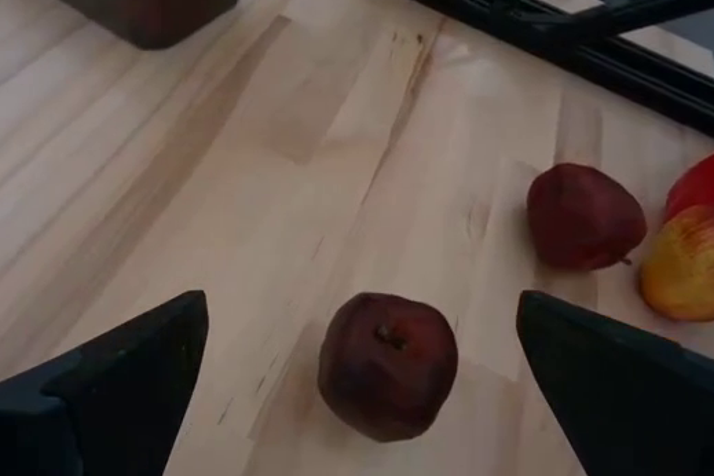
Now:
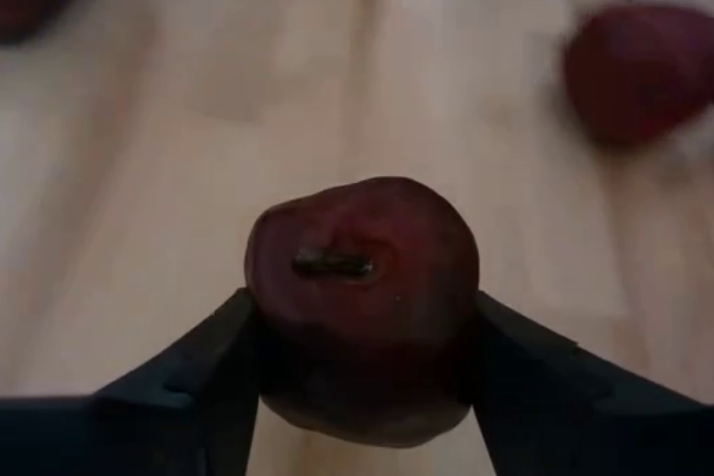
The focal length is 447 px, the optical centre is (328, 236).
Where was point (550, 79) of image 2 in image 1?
[523, 202]
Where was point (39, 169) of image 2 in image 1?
[145, 149]
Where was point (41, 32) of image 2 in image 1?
[170, 47]
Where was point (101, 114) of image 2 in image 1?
[198, 123]
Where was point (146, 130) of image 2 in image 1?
[227, 145]
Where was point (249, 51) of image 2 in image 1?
[316, 111]
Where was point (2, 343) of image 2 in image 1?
[94, 263]
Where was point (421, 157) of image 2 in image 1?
[414, 229]
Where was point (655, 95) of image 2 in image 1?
[580, 240]
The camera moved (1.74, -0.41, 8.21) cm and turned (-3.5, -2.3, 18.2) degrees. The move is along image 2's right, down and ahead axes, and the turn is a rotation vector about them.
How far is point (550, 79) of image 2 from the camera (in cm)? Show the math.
Match in image 1: (523, 202)
Lens distortion: small
Corrected for the turn = (523, 202) rotated by (3.5, 2.3, -18.2) degrees = (521, 110)
Shift in y = 110 - 79 = 31 px
Pixels from centre = 110 - 236 = -126 px
Depth = (focal length * move down - pixels from centre * move ahead) / shift = (447 * (-0.41) - (-126) * 8.21) / 31 = (-183.27 - (-1034.46)) / 31 = 851.19 / 31 = 27.5 cm
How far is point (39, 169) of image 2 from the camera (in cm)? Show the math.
Match in image 1: (145, 149)
Lens distortion: small
Corrected for the turn = (145, 149) rotated by (3.5, 2.3, -18.2) degrees = (142, 181)
Shift in x = 142 - 39 = 103 px
Pixels from centre = 142 - 328 = -186 px
Depth = (focal length * move right - pixels from centre * move ahead) / shift = (447 * 1.74 - (-186) * 8.21) / 103 = (777.78 - (-1527.06)) / 103 = 2304.84 / 103 = 22.4 cm
